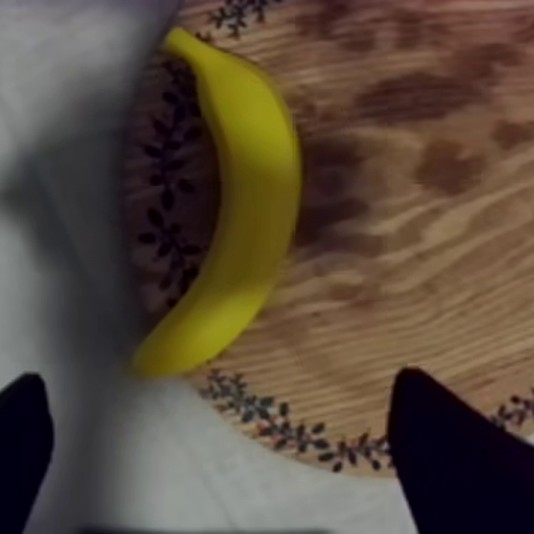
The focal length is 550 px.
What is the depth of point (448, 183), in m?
0.253
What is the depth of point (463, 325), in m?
0.274
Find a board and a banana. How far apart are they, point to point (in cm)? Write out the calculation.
Board: at (458, 270), depth ≈ 26.5 cm
Banana: at (249, 185), depth ≈ 20.9 cm
Offset in the image plane ≈ 11.2 cm
Depth offset = 26.5 - 20.9 = 5.6 cm
Total distance = √(offset in the image plane² + depth offset²) = √(11.2² + 5.6²) = 12.5 cm
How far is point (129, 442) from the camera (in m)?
0.278
